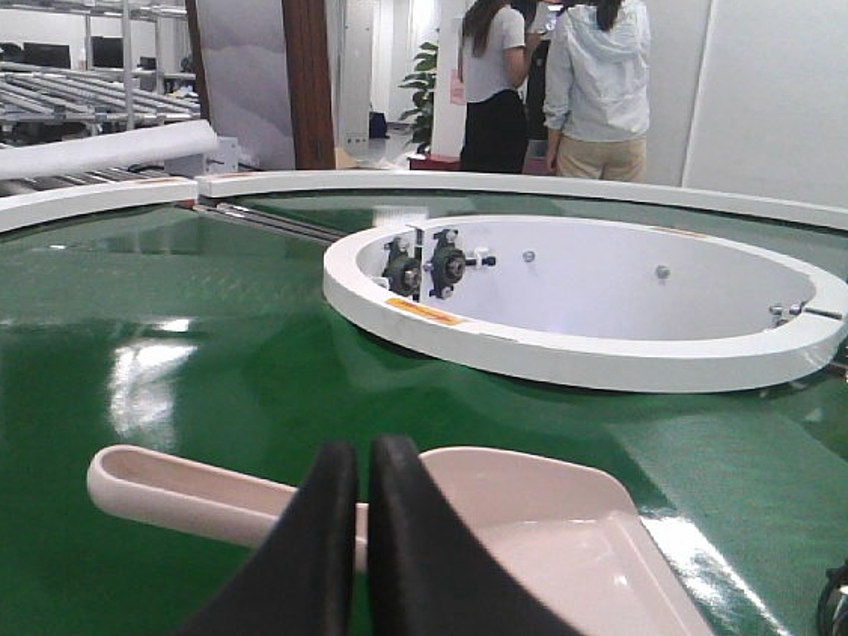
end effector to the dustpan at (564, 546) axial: 0.23 m
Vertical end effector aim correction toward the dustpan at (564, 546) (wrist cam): Down
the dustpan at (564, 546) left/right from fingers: Right 0.12 m
